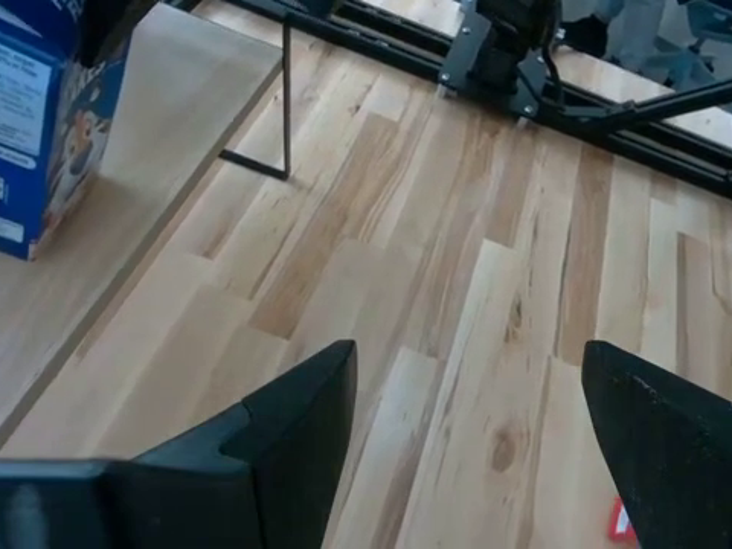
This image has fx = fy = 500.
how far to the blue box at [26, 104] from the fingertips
196mm in a straight line.

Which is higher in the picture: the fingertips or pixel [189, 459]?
In the picture, the fingertips appear higher than pixel [189, 459].

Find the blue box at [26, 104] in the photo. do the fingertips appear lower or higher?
The fingertips are lower in the photo.

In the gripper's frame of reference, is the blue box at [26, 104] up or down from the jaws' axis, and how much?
Move 54mm up.

